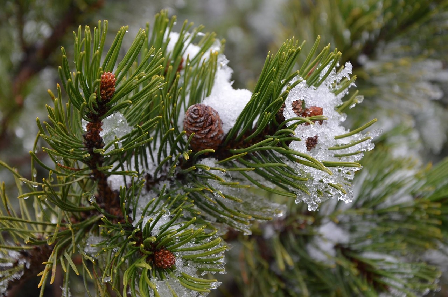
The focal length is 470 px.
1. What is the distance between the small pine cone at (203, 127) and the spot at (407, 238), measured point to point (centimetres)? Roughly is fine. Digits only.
23
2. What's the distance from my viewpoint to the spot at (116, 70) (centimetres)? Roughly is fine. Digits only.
28
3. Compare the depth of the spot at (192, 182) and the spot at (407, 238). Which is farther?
spot at (407, 238)
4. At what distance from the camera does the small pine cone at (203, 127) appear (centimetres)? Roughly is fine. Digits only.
31
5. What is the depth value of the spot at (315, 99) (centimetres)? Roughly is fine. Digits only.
31
